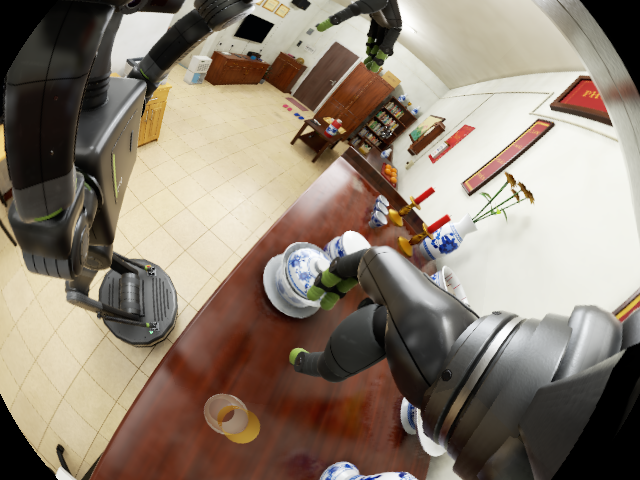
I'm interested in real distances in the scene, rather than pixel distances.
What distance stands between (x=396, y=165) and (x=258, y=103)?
2919 millimetres

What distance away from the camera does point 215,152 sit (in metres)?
2.158

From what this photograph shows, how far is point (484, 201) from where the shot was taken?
81.5cm

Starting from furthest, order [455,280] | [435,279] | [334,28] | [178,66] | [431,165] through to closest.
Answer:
[334,28] > [178,66] > [431,165] > [455,280] > [435,279]

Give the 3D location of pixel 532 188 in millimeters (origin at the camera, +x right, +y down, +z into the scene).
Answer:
(883, -214, 556)

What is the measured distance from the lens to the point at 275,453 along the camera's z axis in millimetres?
173

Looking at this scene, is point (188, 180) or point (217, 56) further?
point (217, 56)

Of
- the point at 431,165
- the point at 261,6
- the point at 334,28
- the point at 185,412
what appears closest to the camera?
the point at 185,412

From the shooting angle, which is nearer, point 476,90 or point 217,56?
point 476,90

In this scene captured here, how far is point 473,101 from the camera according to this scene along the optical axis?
1.782m

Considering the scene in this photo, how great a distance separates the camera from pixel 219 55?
8.383ft

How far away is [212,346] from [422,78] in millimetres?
5949

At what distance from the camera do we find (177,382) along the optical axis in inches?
6.57

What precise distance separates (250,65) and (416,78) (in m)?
3.828

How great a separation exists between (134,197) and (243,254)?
1.124 m

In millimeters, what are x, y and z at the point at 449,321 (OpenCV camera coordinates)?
(47, 29, 64)

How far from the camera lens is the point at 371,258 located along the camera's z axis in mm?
127

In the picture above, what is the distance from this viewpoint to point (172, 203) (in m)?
1.532

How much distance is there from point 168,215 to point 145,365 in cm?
117.1

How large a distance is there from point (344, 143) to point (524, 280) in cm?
526.8

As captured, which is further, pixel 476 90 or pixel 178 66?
pixel 178 66

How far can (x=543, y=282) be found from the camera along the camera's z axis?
1.183 feet

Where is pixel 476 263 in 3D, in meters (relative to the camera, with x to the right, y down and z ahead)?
(0.596, 0.089, 0.660)
